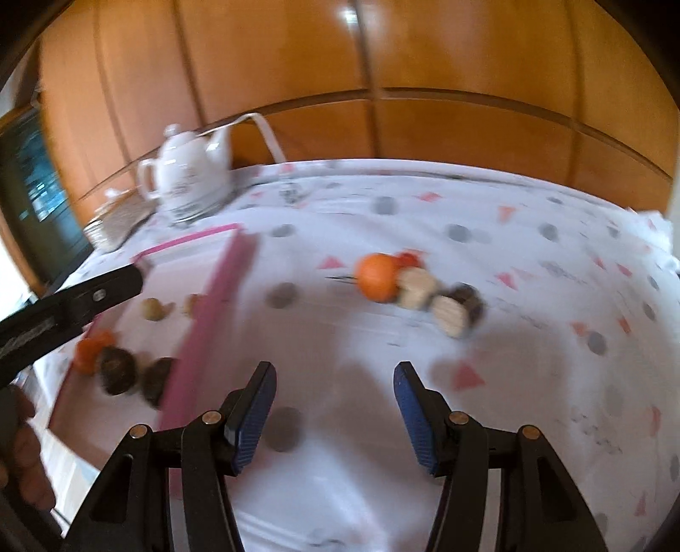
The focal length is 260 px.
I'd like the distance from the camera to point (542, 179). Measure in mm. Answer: 329 millimeters
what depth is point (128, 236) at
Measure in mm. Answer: 498 millimeters
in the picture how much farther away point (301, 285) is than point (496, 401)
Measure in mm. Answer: 105 millimeters
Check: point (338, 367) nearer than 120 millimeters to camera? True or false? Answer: False
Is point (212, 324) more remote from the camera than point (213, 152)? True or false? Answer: False
